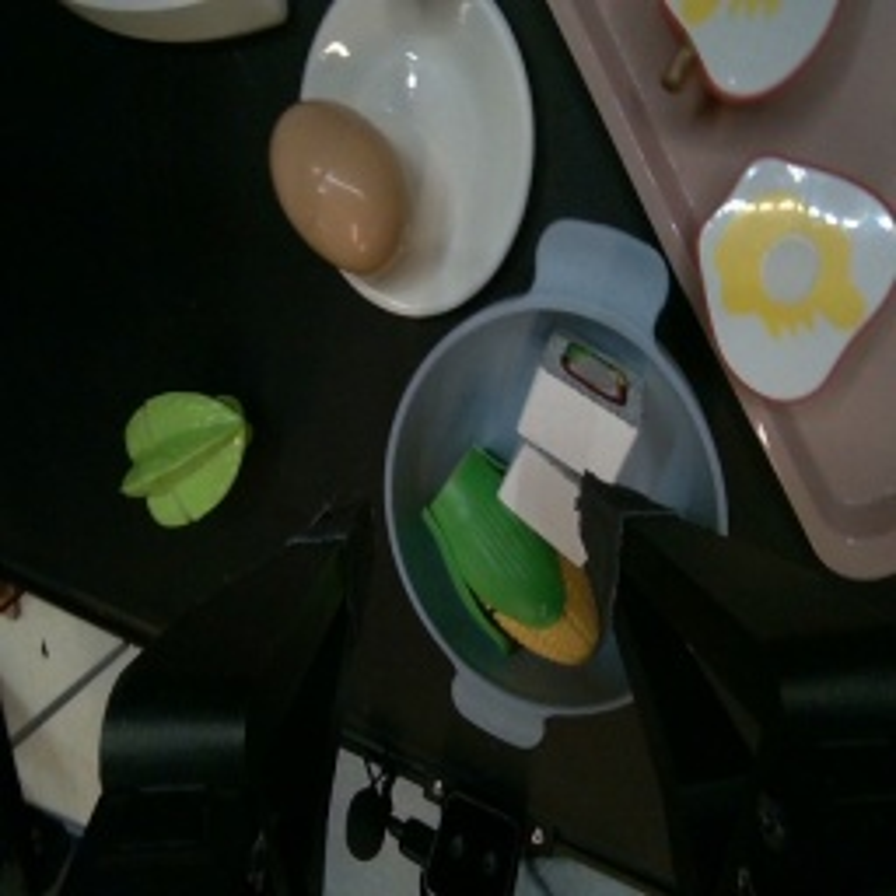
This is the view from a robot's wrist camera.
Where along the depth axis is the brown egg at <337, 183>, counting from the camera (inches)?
8.4 in.
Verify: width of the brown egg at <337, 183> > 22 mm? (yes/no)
Yes.
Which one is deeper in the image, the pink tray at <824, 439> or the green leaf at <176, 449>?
The green leaf.
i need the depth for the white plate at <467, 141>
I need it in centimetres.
22.7 cm.
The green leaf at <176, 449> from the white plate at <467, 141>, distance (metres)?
0.194 m.
